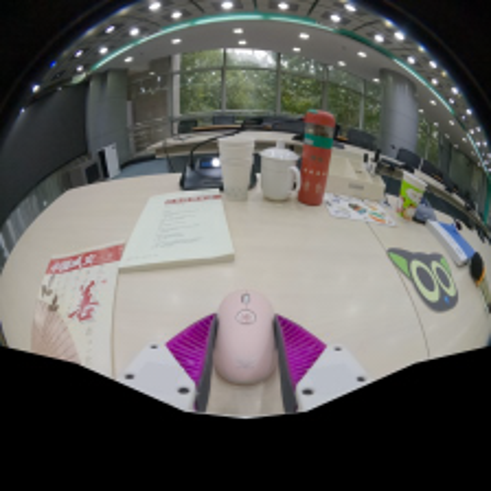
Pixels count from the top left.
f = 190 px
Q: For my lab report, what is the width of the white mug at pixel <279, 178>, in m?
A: 0.076 metres
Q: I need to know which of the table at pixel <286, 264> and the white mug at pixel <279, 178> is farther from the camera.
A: the white mug
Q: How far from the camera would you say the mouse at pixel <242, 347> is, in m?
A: 0.128 metres
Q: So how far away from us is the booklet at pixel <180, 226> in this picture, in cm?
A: 32.6 centimetres
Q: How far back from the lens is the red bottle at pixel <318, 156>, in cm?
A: 35.6 centimetres
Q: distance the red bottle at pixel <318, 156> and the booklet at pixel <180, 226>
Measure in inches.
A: 12.3 inches
